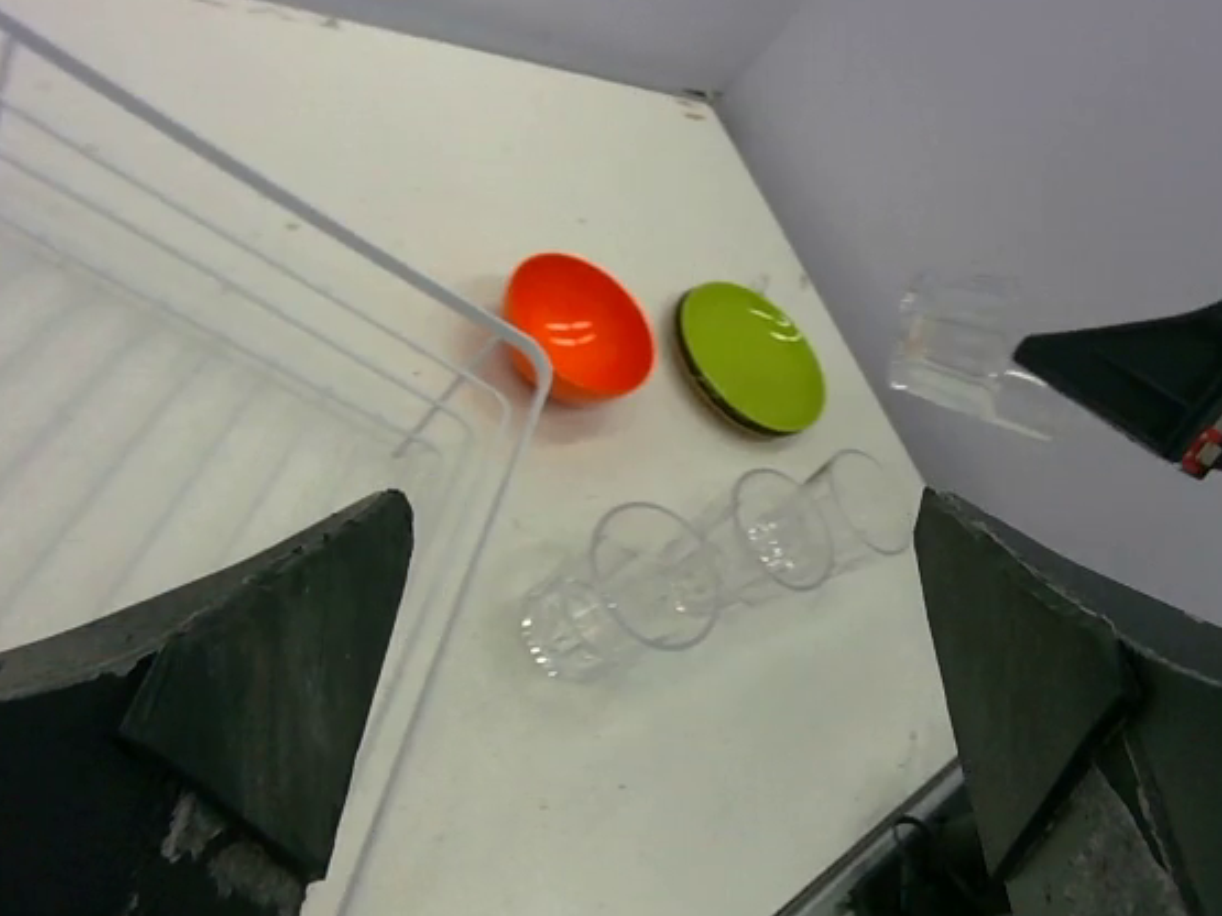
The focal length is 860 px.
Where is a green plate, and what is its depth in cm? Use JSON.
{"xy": [749, 357], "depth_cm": 74.6}
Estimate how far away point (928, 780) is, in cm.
63.5
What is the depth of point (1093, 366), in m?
0.381
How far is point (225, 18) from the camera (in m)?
0.587
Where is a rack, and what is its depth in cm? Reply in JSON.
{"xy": [216, 368], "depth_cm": 45.5}
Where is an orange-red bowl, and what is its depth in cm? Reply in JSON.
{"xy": [564, 302], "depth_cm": 60.0}
